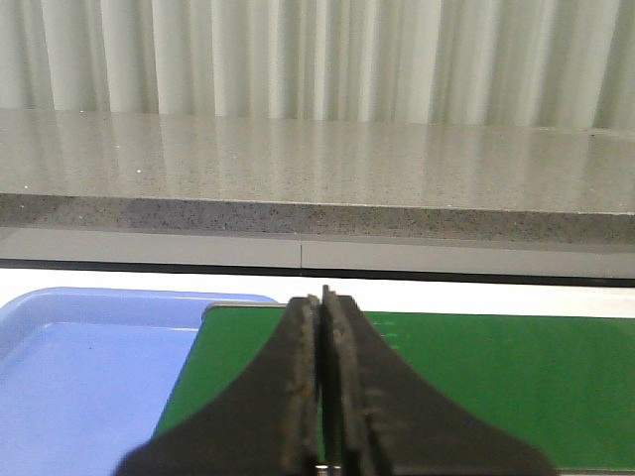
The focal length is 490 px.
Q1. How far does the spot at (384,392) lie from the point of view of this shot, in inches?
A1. 2.9

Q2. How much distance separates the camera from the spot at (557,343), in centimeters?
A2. 35.8

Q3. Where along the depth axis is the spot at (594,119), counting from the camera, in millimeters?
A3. 1049

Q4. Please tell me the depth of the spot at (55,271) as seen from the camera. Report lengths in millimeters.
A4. 599

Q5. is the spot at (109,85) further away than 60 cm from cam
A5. Yes

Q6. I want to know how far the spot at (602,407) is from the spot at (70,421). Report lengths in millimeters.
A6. 367

